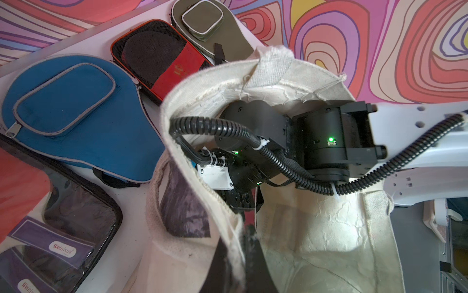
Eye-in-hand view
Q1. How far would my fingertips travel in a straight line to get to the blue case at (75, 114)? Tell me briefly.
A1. About 14.1 inches.

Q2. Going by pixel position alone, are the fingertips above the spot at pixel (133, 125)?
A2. No.

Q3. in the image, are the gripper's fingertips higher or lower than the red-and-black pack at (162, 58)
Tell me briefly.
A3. The gripper's fingertips are lower in the image.

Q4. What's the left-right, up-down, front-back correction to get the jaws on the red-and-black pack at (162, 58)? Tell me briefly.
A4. 6.8 inches to the left, 3.3 inches up and 14.8 inches forward from the fingertips.

